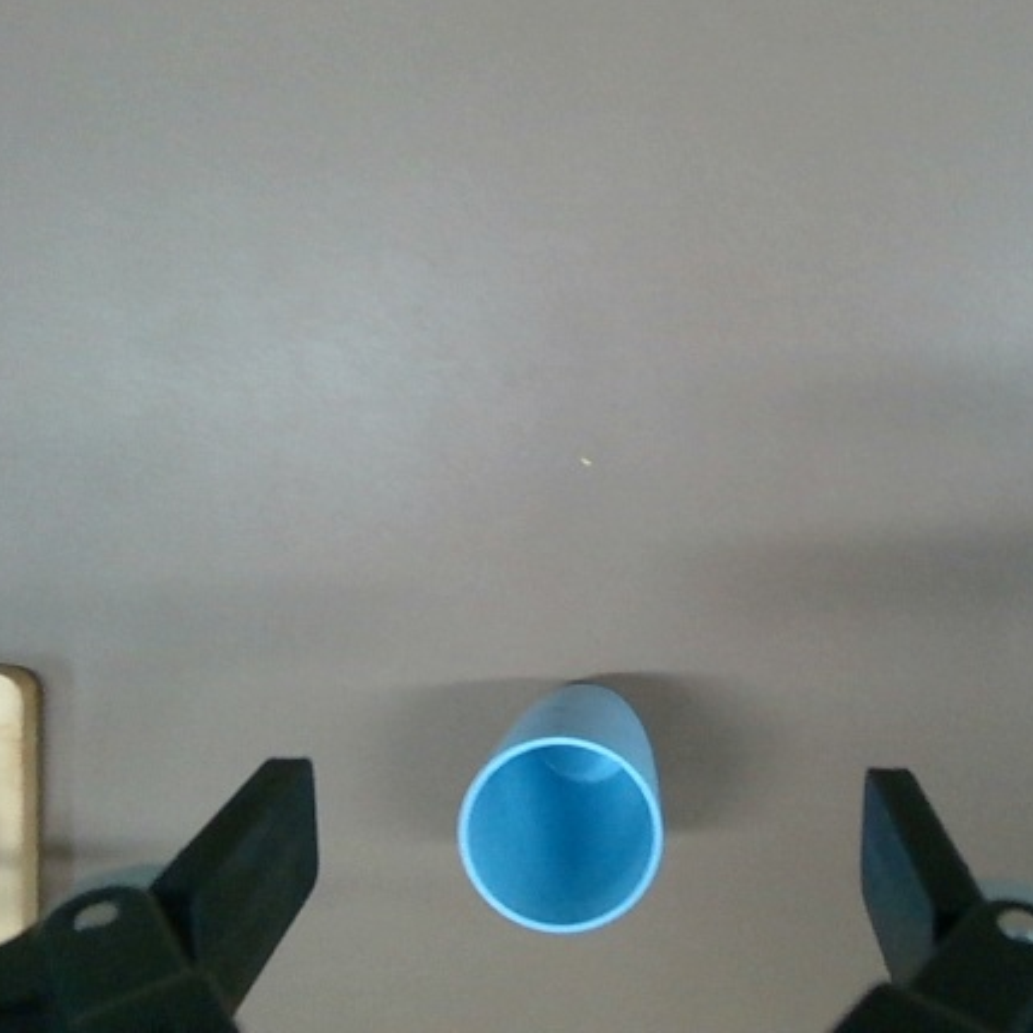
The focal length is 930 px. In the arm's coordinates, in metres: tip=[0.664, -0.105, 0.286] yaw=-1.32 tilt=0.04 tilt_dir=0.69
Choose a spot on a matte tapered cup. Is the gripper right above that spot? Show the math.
Matte tapered cup: at (563, 805)
Spot straight below the gripper: (639, 563)
Offset right in the image ≈ -0.038 m
Offset up in the image ≈ -0.114 m
Image right, in the arm's axes = (cos(yaw), sin(yaw)) = (cos(-1.32), sin(-1.32)) = (0.248, -0.969)
Image up, in the arm's axes = (-sin(yaw), cos(yaw)) = (0.969, 0.248)
Move = offset right × image right + offset up × image up = -0.038 × (0.248, -0.969) + (-0.114) × (0.969, 0.248) = (-0.120, 0.009) m
Target = tip + move = (0.664, -0.105) + (-0.120, 0.009) = (0.544, -0.096) m
Distance to move = √((-0.120)² + 0.009²) = 0.120 m
Lined up (within 0.02 m)? 0.120 ≥ 0.02, so no
